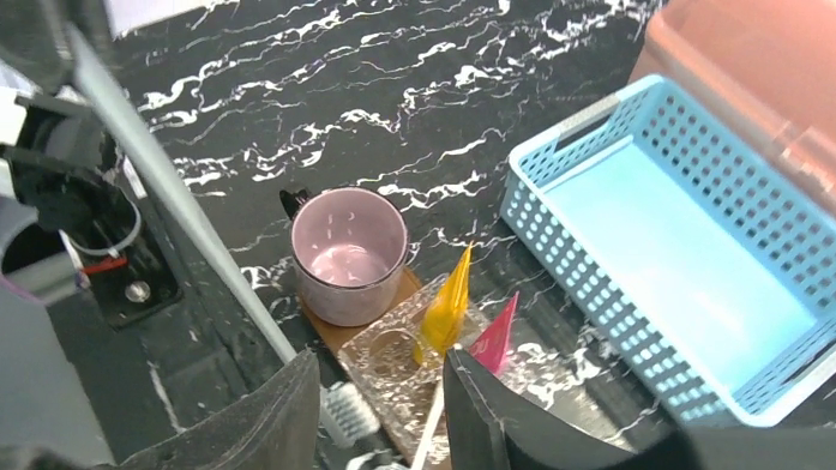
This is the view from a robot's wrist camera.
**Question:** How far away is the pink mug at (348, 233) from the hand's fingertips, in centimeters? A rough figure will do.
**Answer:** 31 cm

